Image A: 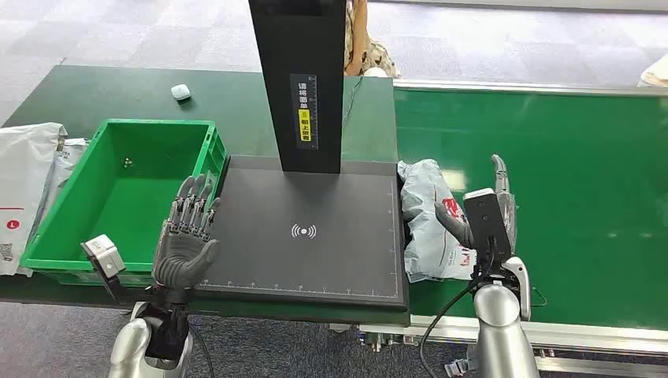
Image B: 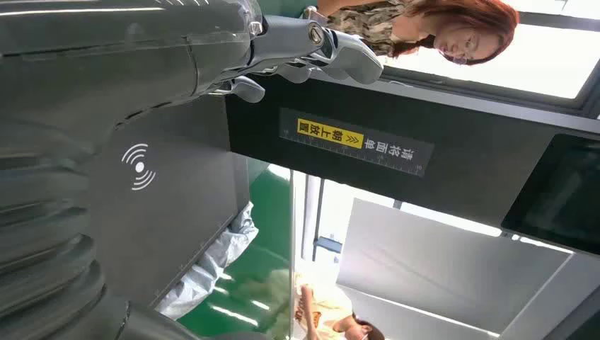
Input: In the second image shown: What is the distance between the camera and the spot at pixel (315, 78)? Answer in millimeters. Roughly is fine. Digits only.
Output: 359
